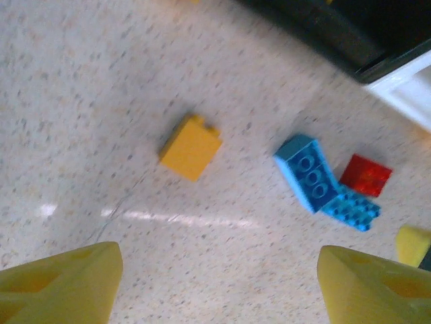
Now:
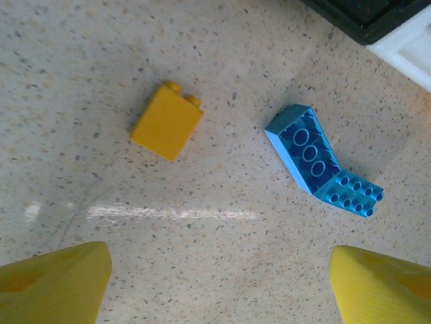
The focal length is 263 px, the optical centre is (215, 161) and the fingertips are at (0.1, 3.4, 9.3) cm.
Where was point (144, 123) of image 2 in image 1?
[171, 148]
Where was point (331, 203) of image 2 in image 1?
[333, 216]
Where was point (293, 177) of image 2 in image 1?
[297, 197]
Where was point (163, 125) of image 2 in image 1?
[188, 151]
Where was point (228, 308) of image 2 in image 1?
[234, 311]
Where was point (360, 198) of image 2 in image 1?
[358, 213]
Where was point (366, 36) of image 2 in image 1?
[364, 77]
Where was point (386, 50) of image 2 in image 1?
[382, 89]
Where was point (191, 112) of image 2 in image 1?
[211, 139]
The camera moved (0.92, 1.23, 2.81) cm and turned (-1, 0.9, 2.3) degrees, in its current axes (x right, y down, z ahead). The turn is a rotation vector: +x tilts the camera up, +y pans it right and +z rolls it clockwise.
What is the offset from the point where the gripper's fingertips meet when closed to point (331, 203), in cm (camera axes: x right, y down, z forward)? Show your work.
Match in image 1: (333, 216)
Lens distortion: small
With the camera's turn undone = (333, 216) rotated by (1, -0.9, -2.3) degrees = (330, 206)
Disparity in y = 206 - 203 = 3 px, too small to triangulate
Estimated depth ~ 22.1 cm
Right of the camera = (x - centre x) * depth / focal length = (331 - 215) * 22.1 / 263 = 9.7 cm
Down from the camera = (y - centre y) * depth / focal length = (203 - 161) * 22.1 / 263 = 3.5 cm
Offset = (right, down, depth) - fingertips = (9.7, 3.5, 22.1) - (0.1, 3.4, 9.3) = (9.6, 0.1, 12.8) cm
If I closed now, would that point be between the fingertips? no
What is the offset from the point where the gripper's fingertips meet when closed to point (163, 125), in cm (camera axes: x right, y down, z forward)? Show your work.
Match in image 1: (188, 151)
Lens distortion: small
With the camera's turn undone = (188, 151) rotated by (1, -0.9, -2.3) degrees = (183, 148)
Disparity in y = 148 - 125 = 23 px
Pixels from centre = 148 - 161 = -13 px
Depth = (focal length * move down - pixels from centre * move ahead) / disparity = (263 * 1.23 - (-13) * 2.81) / 23 = (323.49 - (-36.53)) / 23 = 360.02 / 23 = 15.7 cm
Right of the camera = (x - centre x) * depth / focal length = (163 - 215) * 15.7 / 263 = -3.1 cm
Down from the camera = (y - centre y) * depth / focal length = (125 - 161) * 15.7 / 263 = -2.1 cm
Offset = (right, down, depth) - fingertips = (-3.1, -2.1, 15.7) - (0.1, 3.4, 9.3) = (-3.2, -5.5, 6.4) cm
If I closed now, would that point be between the fingertips? no
